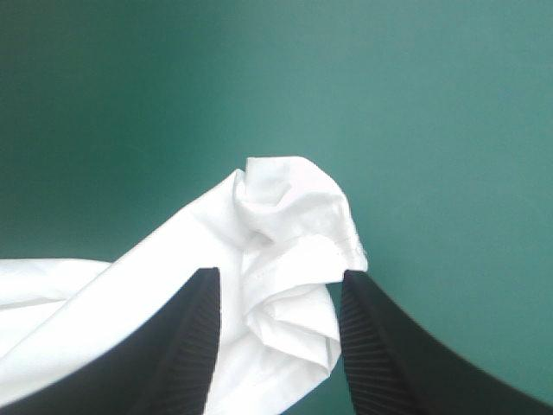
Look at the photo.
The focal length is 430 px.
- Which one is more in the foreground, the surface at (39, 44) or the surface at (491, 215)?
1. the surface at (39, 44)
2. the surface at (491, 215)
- 2. the surface at (491, 215)
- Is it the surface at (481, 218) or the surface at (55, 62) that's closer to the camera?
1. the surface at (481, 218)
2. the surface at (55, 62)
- 1. the surface at (481, 218)
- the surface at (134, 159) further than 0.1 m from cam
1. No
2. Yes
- 2. Yes
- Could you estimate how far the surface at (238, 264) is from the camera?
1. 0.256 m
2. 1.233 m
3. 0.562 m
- 1. 0.256 m
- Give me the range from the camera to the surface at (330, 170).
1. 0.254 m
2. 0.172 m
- 1. 0.254 m
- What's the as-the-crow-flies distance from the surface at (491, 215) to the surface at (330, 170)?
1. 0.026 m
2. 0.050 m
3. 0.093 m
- 3. 0.093 m
